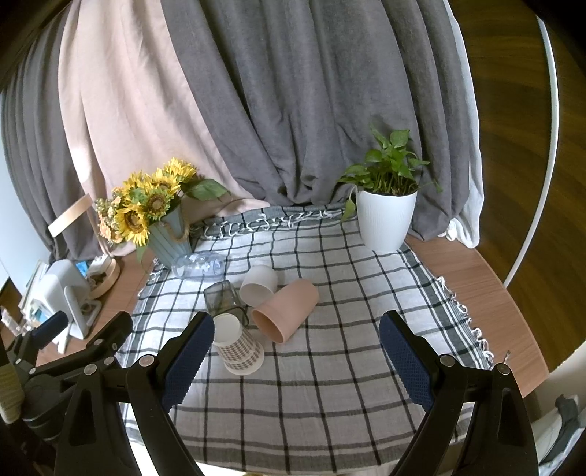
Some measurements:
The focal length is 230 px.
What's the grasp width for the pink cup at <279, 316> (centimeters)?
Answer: The real width of the pink cup at <279, 316> is roughly 6.5 cm.
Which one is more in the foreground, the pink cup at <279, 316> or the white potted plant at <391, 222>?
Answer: For the pink cup at <279, 316> versus the white potted plant at <391, 222>, closer to the camera is the pink cup.
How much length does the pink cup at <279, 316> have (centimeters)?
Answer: The true length of the pink cup at <279, 316>, not its pixel size, is 12.2 cm.
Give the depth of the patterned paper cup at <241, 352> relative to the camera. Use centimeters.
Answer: The patterned paper cup at <241, 352> lies at roughly 29.4 cm from the camera.
